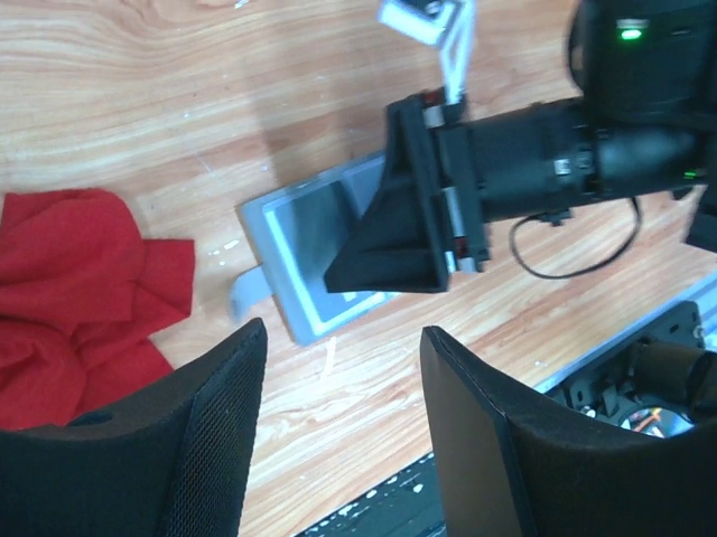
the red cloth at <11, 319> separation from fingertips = 19.0 centimeters
